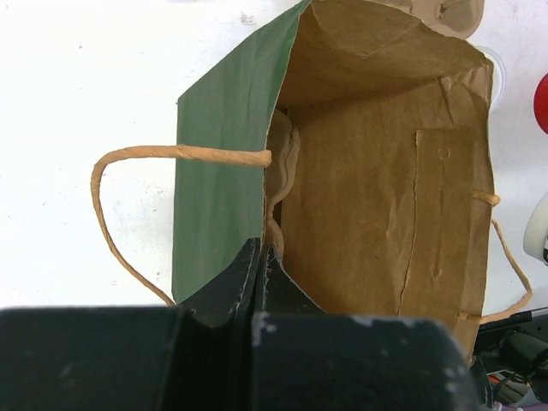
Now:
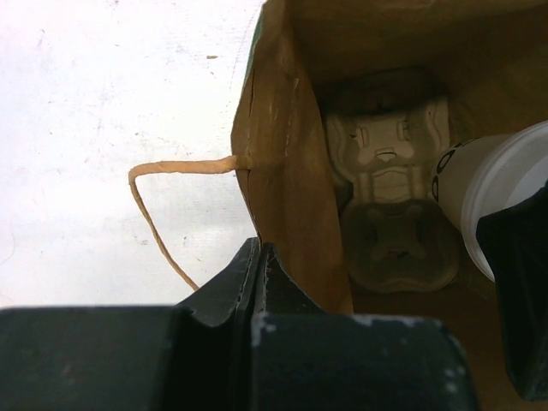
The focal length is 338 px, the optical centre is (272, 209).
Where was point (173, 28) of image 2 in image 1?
[141, 76]
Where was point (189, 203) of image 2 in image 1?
[162, 239]
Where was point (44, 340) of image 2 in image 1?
on the gripper
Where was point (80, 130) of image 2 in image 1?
[37, 173]
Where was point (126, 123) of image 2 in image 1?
[92, 165]
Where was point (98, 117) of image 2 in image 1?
[60, 159]
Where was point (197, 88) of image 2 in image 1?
[167, 131]
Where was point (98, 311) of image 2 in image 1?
on the gripper
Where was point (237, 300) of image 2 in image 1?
on the gripper
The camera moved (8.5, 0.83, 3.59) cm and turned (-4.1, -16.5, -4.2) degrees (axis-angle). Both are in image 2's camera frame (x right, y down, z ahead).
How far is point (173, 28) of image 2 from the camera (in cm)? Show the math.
Match in image 1: (141, 76)
Lens distortion: small
With the camera's turn undone = (141, 76) rotated by (4.1, 16.5, 4.2) degrees = (252, 51)
Disparity in x = 252 - 173 = 79 px
Pixels from centre = 252 - 272 = -20 px
Depth = (focal length * move right - pixels from centre * move ahead) / disparity = (338 * 8.5 - (-20) * 3.59) / 79 = (2873 - (-71.8)) / 79 = 2944.8 / 79 = 37.3 cm
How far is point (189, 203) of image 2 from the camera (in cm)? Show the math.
Match in image 1: (162, 239)
Lens distortion: small
With the camera's turn undone = (162, 239) rotated by (4.1, 16.5, 4.2) degrees = (262, 209)
Disparity in x = 262 - 189 = 73 px
Pixels from centre = 262 - 272 = -10 px
Depth = (focal length * move right - pixels from centre * move ahead) / disparity = (338 * 8.5 - (-10) * 3.59) / 73 = (2873 - (-35.9)) / 73 = 2908.9 / 73 = 39.8 cm
